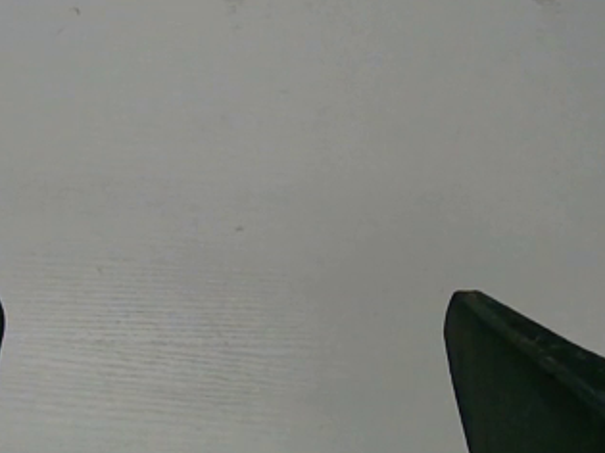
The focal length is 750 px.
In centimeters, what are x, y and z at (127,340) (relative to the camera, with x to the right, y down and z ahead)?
(-8.6, 5.6, 36.5)

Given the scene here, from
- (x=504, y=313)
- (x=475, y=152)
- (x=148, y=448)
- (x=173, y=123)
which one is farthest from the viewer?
(x=475, y=152)

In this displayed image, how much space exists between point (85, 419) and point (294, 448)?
3.98 inches

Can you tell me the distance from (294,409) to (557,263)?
16.8cm

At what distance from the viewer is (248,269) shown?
388mm

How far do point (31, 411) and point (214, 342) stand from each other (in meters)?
0.09

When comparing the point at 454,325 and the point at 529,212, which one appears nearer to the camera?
the point at 454,325

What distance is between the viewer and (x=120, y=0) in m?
0.42

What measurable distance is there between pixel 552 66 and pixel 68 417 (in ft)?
1.12

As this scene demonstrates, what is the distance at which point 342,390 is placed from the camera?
0.38m

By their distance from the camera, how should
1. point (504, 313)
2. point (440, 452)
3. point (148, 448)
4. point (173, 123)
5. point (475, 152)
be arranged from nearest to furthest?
point (504, 313)
point (148, 448)
point (440, 452)
point (173, 123)
point (475, 152)

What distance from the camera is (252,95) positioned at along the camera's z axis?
420 mm

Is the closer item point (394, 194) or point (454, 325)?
point (454, 325)

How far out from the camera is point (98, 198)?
1.263 ft

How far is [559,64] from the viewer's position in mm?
464

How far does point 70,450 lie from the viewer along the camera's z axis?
0.34 meters

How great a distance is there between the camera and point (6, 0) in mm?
410

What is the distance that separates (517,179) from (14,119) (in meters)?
0.28

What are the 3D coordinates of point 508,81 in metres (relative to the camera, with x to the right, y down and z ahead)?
(0.121, -0.086, 0.453)

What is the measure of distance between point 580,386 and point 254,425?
285mm

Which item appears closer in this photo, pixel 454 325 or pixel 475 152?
pixel 454 325

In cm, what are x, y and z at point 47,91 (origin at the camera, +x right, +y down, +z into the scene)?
(-13.9, -7.3, 39.8)

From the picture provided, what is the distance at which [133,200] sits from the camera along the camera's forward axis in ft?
1.27
